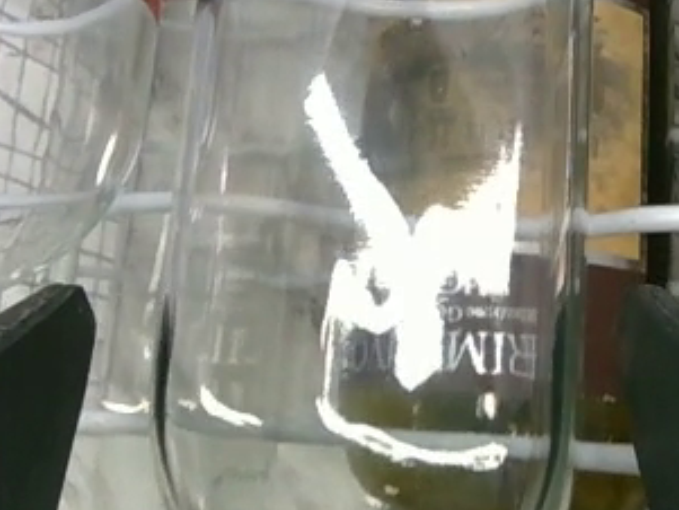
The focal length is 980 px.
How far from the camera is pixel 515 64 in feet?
0.50

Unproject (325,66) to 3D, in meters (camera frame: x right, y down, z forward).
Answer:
(-0.002, -0.030, 0.154)

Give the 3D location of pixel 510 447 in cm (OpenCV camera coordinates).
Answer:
(2.5, 2.7, 14.1)

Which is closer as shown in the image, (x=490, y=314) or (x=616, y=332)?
(x=490, y=314)

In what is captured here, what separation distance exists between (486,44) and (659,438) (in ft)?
0.22

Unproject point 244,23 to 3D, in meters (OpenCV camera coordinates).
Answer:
(-0.015, -0.037, 0.156)

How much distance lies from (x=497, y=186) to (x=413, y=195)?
1.3 centimetres

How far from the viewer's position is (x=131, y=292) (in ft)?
1.03

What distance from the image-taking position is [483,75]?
152mm

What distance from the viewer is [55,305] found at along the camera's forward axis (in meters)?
0.14

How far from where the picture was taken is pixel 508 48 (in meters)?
0.15

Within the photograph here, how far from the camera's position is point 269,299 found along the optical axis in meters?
0.15

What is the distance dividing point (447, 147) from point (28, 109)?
0.208ft

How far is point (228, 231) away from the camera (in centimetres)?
15.3

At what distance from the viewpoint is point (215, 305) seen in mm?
152

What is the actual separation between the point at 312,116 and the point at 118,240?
0.18m

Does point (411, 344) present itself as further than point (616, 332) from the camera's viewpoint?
No

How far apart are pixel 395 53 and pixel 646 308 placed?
55 mm

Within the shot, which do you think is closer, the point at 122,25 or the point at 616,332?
the point at 122,25

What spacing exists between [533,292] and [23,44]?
0.08m

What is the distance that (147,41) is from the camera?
6.34 inches
